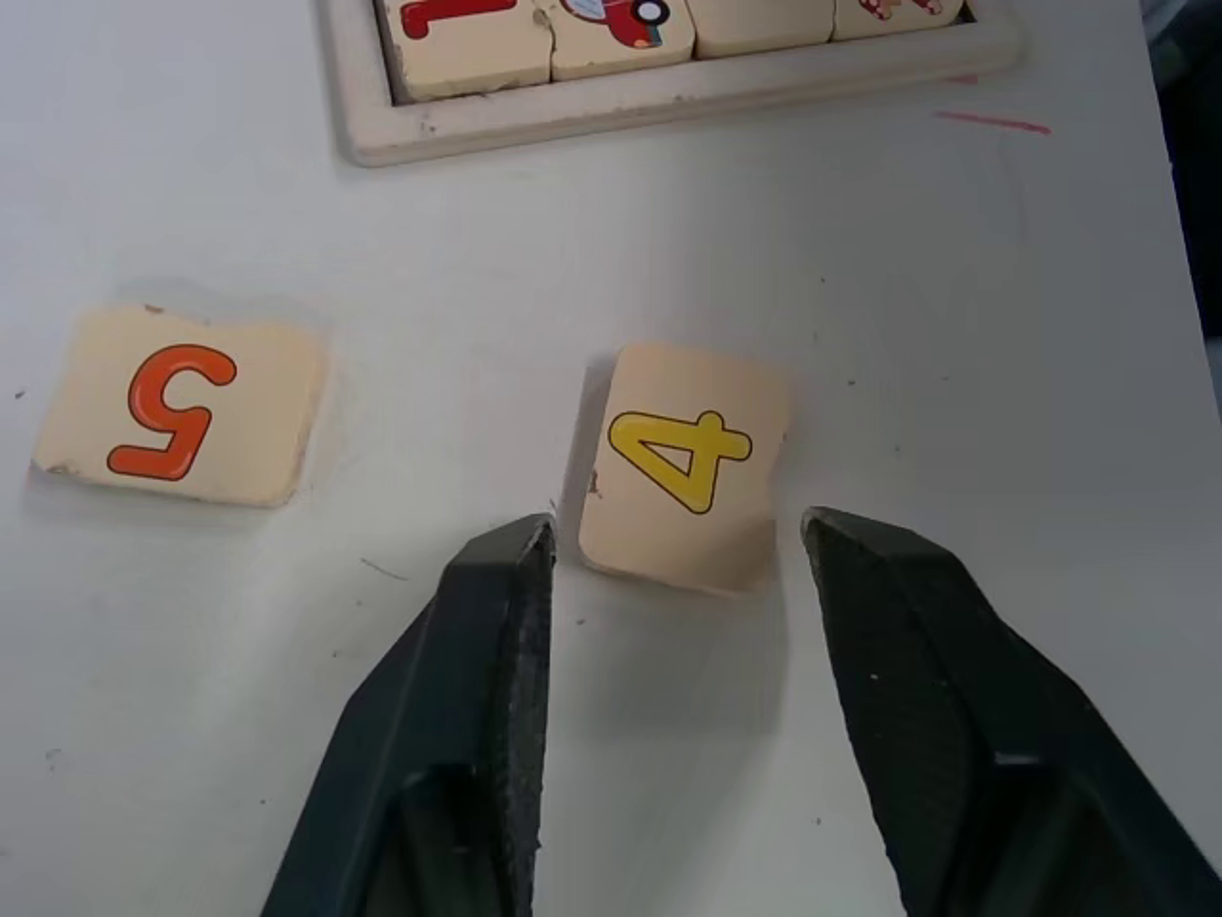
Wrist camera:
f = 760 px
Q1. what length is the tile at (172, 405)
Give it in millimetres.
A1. 36 millimetres

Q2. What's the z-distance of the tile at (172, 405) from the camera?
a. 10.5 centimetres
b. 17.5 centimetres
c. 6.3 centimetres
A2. a

